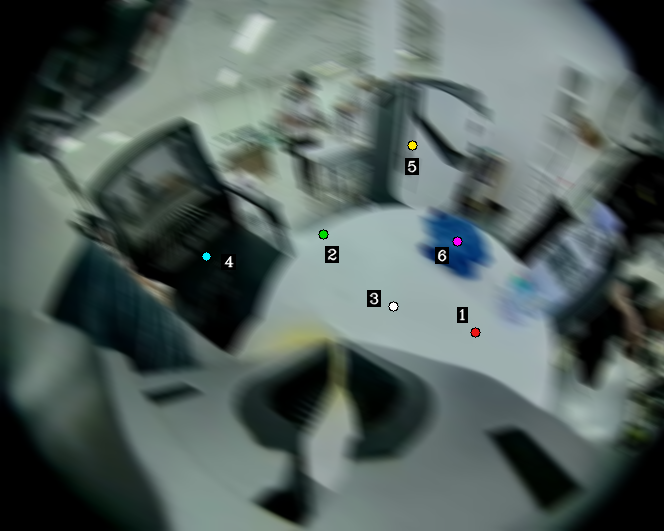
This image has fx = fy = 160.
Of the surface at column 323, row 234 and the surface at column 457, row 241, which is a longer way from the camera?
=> surface at column 323, row 234
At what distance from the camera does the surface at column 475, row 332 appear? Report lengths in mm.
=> 156
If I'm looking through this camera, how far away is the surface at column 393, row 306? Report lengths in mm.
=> 192
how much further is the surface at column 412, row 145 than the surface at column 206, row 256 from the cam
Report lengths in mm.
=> 206
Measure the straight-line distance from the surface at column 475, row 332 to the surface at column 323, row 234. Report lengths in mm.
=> 286
